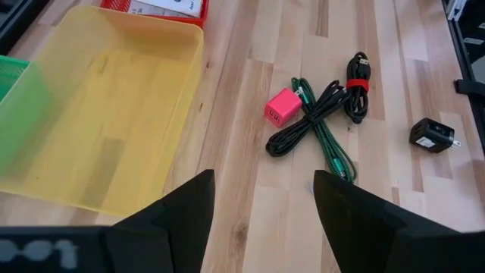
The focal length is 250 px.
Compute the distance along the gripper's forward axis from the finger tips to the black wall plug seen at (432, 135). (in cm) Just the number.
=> 21.1
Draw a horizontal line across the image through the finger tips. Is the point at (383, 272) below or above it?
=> Below
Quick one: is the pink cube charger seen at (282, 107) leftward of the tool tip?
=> No
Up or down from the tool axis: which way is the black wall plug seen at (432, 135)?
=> down
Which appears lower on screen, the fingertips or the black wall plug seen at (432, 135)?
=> The fingertips
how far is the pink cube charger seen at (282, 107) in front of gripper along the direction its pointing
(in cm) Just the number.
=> 22.4
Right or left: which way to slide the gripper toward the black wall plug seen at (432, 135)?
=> right
